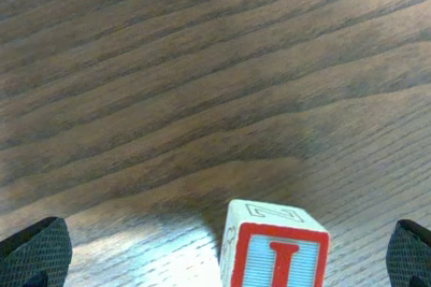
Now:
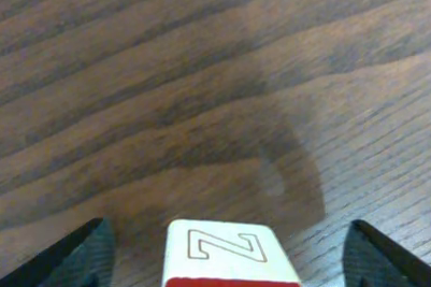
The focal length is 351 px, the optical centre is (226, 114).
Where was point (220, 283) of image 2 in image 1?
[276, 228]
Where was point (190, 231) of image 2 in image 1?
[247, 205]
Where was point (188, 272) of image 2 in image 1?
[254, 221]
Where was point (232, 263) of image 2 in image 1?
[281, 220]
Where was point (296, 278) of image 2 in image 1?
[325, 230]
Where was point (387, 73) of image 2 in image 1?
[390, 99]
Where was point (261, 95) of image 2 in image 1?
[299, 111]
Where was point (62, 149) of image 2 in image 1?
[158, 143]
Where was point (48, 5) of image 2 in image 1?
[156, 44]
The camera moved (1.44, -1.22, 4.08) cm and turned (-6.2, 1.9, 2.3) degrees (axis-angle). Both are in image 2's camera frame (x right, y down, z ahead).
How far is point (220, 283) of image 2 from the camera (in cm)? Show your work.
In image 1: (276, 228)
Lens distortion: small
Without the rotation = (276, 228) rotated by (6.2, -1.9, -2.3) degrees = (267, 185)
Parallax in y = 185 - 283 = -98 px
Pixels from centre = 185 - 114 = 71 px
Depth = (focal length × move down - pixels from centre × move ahead) / parallax = (351 × (-1.22) - 71 × 4.08) / (-98) = (-428.22 - 289.68) / (-98) = -717.9 / (-98) = 7.3 cm
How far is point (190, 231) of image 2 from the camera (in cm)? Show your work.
In image 1: (247, 205)
Lens distortion: small
Without the rotation = (247, 205) rotated by (6.2, -1.9, -2.3) degrees = (238, 165)
Parallax in y = 165 - 231 = -66 px
Pixels from centre = 165 - 114 = 51 px
Depth = (focal length × move down - pixels from centre × move ahead) / parallax = (351 × (-1.22) - 51 × 4.08) / (-66) = (-428.22 - 208.08) / (-66) = -636.3 / (-66) = 9.6 cm
